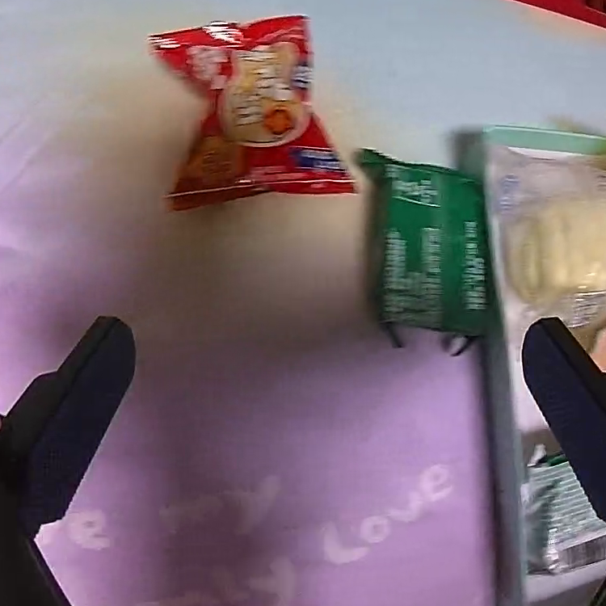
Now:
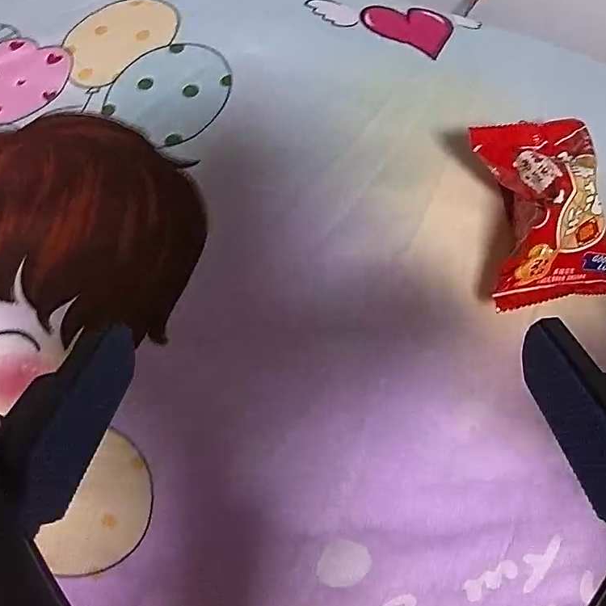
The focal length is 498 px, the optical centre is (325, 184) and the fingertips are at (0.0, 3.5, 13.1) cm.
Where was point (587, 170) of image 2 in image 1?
[264, 55]
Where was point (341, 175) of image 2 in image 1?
[56, 102]
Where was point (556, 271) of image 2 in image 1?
[256, 168]
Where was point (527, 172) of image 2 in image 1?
[194, 65]
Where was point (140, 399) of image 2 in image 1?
out of view
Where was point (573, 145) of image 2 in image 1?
[279, 38]
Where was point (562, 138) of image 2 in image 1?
[271, 34]
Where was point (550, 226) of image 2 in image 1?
[213, 115]
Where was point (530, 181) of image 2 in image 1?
[199, 74]
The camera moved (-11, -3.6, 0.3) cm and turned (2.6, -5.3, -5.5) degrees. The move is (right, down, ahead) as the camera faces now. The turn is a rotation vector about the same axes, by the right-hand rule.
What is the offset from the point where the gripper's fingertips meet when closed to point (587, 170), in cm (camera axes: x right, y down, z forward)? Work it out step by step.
Same point in image 1: (264, 55)
Lens distortion: too large to triangulate
Depth ≈ 18.6 cm
Right of the camera ≈ 10.9 cm
Down from the camera ≈ -0.6 cm
From the fingertips = (right, down, depth) - fingertips = (10.9, -0.6, 18.6) - (0.0, 3.5, 13.1) = (10.9, -4.1, 5.5) cm
Between the fingers? no
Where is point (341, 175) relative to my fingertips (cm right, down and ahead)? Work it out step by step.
Same point in image 1: (56, 102)
Lens distortion: too large to triangulate
Depth ≈ 21.8 cm
Right of the camera = (x - centre x) · depth / focal length = (341 - 325) · 21.8 / 498 = 0.7 cm
Down from the camera = (y - centre y) · depth / focal length = (175 - 184) · 21.8 / 498 = -0.4 cm
From the fingertips = (right, down, depth) - fingertips = (0.7, -0.4, 21.8) - (0.0, 3.5, 13.1) = (0.7, -3.9, 8.7) cm
Between the fingers? no
